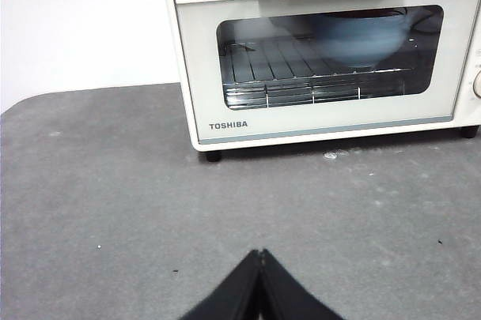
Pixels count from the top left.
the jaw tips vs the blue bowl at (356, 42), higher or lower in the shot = lower
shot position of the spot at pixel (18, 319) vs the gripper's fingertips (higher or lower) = lower
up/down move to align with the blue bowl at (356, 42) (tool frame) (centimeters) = up: 8.2
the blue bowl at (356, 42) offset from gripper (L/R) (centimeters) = right: 9.5
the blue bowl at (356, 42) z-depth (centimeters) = 35.8
